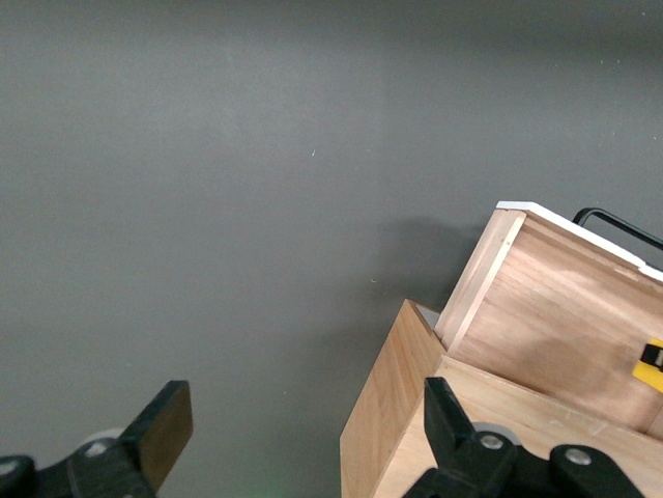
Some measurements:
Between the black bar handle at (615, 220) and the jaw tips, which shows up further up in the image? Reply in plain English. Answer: The black bar handle at (615, 220) is further up in the image.
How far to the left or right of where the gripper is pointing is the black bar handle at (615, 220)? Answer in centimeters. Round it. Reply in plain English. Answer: The side offset from the fingertips to the black bar handle at (615, 220) works out to 32 centimeters to the right.
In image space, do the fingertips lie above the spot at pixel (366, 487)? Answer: Yes.
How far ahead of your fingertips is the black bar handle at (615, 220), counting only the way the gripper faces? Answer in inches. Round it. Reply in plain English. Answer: Measured along the approach axis, the fingertips are short of the black bar handle at (615, 220) by 11 inches.
